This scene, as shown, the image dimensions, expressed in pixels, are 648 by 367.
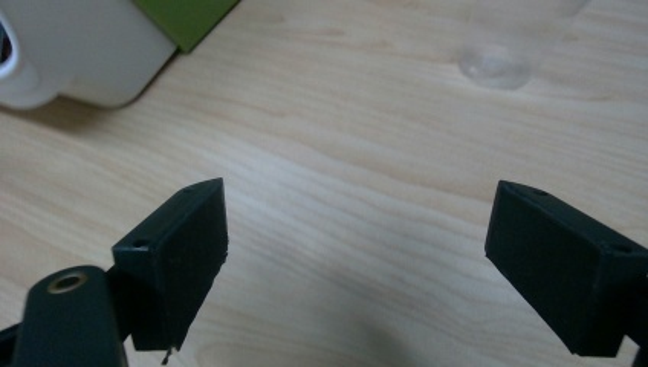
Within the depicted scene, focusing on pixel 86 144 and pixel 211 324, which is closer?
pixel 211 324

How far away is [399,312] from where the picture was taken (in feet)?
0.462

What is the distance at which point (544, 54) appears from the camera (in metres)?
0.197

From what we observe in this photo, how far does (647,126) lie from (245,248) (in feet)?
0.800

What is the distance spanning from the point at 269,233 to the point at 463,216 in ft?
0.316

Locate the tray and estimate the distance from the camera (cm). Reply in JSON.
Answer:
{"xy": [84, 52], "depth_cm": 16.8}

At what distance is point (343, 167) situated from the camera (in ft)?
0.597

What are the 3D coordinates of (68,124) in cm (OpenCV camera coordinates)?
(-15.4, -3.5, 19.9)

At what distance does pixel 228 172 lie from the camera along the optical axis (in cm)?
18.0

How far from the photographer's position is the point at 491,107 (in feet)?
0.680

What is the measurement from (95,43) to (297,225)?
14.2 centimetres

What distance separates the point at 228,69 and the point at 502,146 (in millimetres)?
181

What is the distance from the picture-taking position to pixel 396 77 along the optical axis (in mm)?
223

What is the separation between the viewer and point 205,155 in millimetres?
187

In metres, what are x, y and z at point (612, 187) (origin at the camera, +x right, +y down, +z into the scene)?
(0.153, 0.002, 0.175)

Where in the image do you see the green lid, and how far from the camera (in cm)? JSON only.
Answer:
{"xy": [187, 19], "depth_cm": 22.5}

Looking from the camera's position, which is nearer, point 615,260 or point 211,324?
point 615,260

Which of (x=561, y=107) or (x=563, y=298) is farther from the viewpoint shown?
(x=561, y=107)

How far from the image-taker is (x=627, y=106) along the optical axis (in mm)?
208
